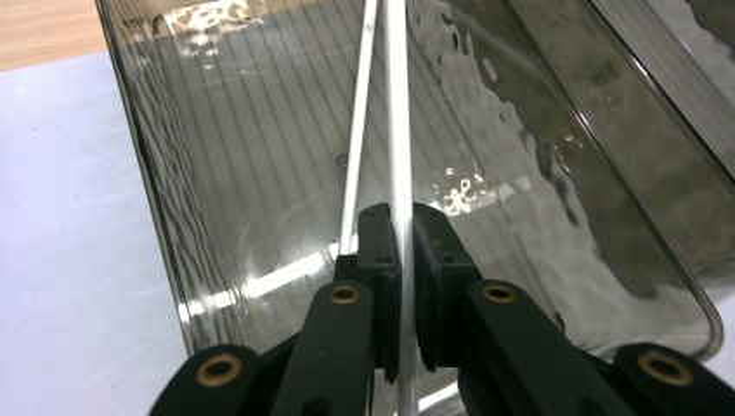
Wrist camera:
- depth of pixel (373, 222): 10.1 centimeters.
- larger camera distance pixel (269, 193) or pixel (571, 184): Pixel (269, 193).
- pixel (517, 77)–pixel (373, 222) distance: 11.1 centimeters.
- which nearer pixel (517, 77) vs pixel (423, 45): Pixel (517, 77).
